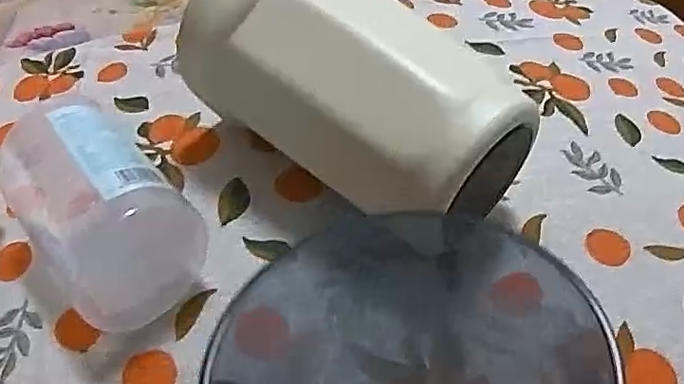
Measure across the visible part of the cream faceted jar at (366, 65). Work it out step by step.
Real size ≈ 7.2 cm
Edge pixels: (300, 164), (406, 6)
Size in the image = √((406 - 300)² + (164 - 6)²) = 190 px
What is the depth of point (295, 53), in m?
0.199
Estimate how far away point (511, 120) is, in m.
0.189
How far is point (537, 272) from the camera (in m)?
0.105
